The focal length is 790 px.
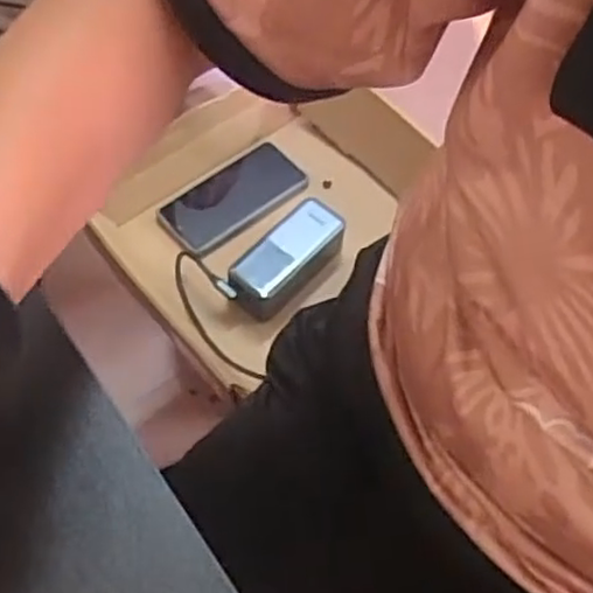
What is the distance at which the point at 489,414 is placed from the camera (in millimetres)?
341

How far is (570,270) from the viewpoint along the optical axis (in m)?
0.263

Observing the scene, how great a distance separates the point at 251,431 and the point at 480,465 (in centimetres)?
19.2

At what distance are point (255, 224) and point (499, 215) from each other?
2.000 ft

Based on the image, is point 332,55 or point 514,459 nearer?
point 332,55

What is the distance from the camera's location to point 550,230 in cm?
26.3

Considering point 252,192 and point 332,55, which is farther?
point 252,192

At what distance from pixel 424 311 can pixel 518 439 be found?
0.248 ft

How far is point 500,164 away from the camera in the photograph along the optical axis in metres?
0.263

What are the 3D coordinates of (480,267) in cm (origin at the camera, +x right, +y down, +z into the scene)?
(6.8, -1.1, 29.5)

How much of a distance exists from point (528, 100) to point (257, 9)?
0.106 m

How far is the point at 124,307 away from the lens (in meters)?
1.086

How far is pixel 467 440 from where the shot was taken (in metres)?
0.352

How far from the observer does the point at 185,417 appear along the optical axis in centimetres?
111.8

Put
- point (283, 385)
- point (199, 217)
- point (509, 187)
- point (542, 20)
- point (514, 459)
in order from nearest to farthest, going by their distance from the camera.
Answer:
point (542, 20) → point (509, 187) → point (514, 459) → point (283, 385) → point (199, 217)

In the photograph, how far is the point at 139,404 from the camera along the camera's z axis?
3.599 ft

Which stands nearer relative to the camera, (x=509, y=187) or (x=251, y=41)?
(x=509, y=187)

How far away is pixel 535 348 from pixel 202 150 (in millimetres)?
644

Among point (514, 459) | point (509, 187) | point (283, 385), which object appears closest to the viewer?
point (509, 187)

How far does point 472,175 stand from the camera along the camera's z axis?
27.5 cm

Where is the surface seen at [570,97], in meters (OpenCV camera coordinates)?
(0.077, -0.056, 0.222)

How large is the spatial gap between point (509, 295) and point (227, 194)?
2.077ft

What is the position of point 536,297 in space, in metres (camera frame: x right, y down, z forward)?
(0.083, 0.000, 0.276)
